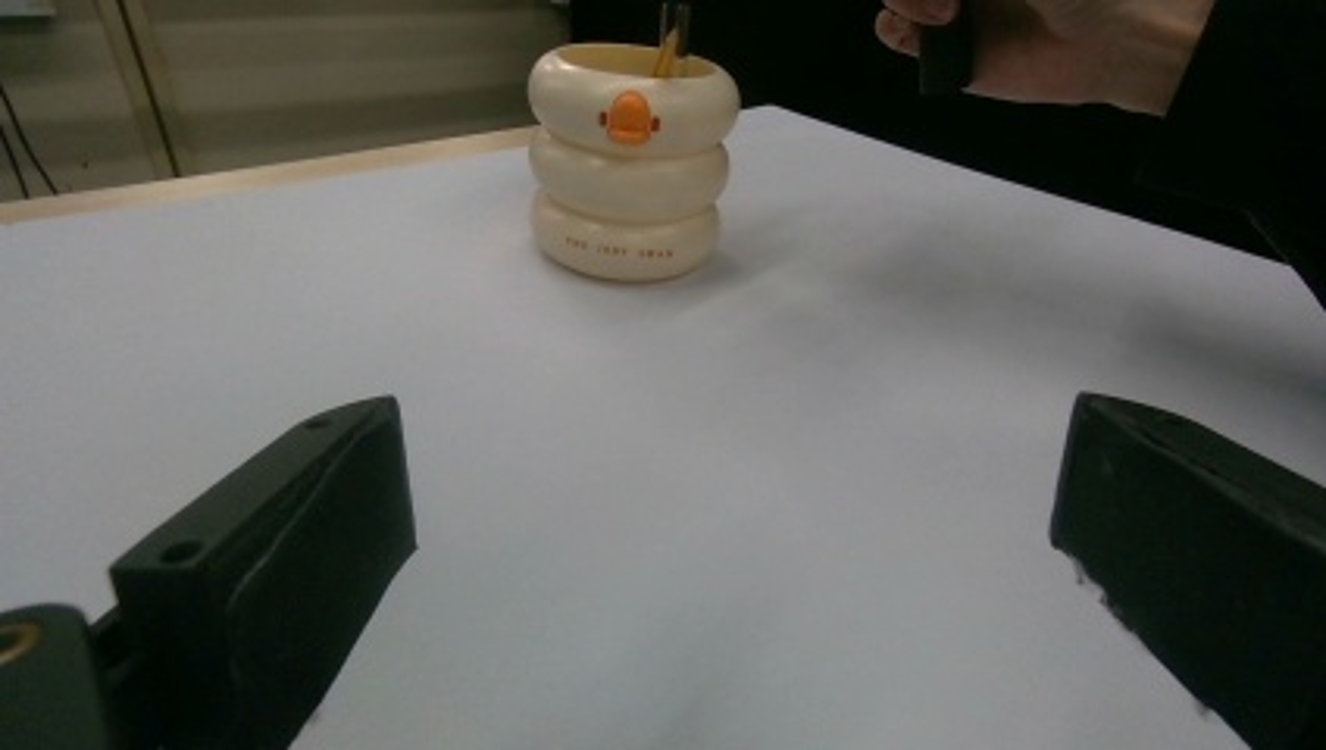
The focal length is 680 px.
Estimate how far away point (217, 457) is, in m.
0.221
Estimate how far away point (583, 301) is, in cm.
32.9
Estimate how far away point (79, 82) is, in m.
1.150
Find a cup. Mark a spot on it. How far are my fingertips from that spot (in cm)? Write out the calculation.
Where the fingertips would meet: pixel (721, 421), depth ≈ 11.4 cm
Cup: pixel (633, 167), depth ≈ 31.2 cm
Ahead = object depth − fingertip depth = 31.2 − 11.4 = 19.8 cm
Right of the fingertips ≈ -2.3 cm
Down from the fingertips ≈ -10.4 cm
Total distance = √(ahead² + right² + down²) = √(19.8² + (-2.3)² + (-10.4)²) = 22.5 cm
